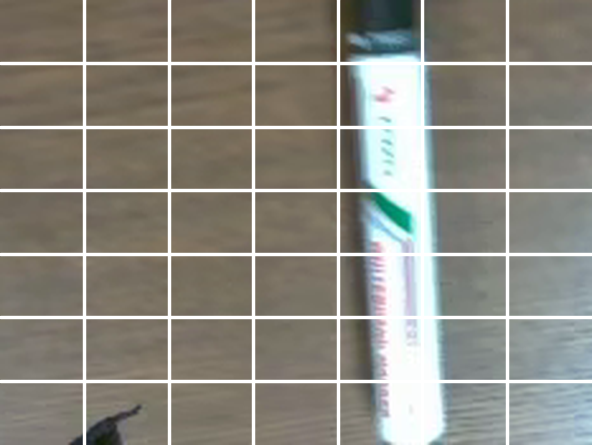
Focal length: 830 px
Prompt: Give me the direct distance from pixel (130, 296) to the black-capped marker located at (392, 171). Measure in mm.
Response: 77

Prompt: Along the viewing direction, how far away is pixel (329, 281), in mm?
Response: 205

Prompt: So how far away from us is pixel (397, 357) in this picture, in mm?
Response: 193

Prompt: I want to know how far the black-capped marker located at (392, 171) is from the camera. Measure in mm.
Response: 178

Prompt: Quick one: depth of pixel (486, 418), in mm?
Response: 212

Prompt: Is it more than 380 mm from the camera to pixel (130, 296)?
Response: no

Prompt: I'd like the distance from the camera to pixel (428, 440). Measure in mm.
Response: 199

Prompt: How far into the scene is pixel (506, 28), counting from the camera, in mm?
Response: 180

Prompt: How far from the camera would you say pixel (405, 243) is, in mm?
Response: 183

